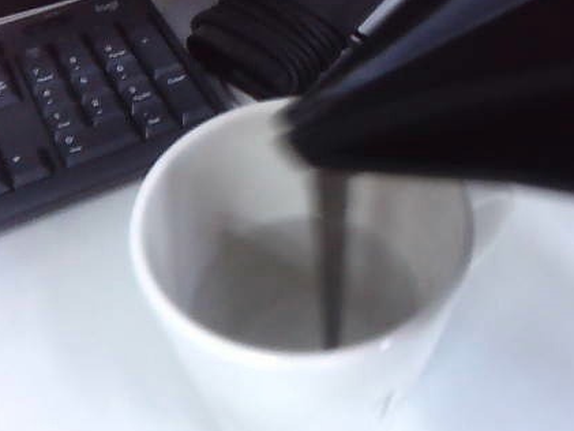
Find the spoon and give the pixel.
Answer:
[330, 270]

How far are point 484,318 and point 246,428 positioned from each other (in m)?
0.128

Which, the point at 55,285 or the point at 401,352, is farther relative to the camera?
the point at 55,285

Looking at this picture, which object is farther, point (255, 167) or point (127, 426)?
point (127, 426)

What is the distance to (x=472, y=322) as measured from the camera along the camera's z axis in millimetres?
269

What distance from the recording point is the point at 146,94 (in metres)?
0.328

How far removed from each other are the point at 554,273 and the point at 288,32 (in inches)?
7.47

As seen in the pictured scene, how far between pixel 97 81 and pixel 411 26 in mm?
259

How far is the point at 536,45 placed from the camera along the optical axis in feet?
0.312

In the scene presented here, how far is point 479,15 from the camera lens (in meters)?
0.104

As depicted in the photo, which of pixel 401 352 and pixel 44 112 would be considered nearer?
pixel 401 352

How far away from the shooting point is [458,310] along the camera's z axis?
27.4cm

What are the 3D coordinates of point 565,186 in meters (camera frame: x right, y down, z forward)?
(0.047, -0.005, 0.103)

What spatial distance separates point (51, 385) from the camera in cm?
26.2

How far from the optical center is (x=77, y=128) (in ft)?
1.036

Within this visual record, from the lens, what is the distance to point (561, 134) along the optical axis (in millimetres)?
105

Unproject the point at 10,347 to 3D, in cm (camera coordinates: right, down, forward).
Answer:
(-11.9, 5.7, 27.4)

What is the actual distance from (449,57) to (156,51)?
0.893ft
